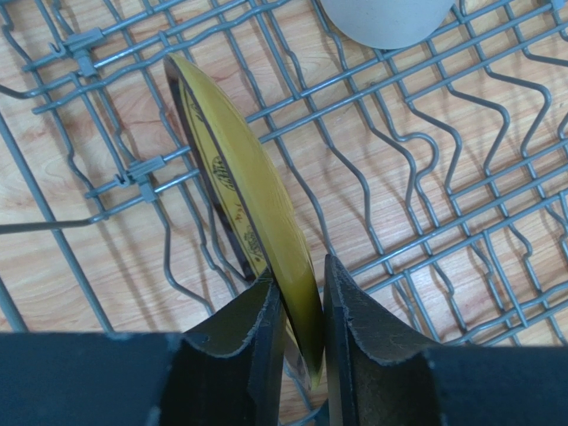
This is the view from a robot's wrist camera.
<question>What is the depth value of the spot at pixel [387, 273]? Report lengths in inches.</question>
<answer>9.9 in</answer>
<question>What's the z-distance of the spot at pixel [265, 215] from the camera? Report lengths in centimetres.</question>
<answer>11.0 cm</answer>
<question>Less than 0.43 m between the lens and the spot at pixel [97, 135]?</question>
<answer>yes</answer>
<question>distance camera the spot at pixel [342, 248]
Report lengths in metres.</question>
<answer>0.251 m</answer>
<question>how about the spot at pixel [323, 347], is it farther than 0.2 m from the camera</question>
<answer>no</answer>
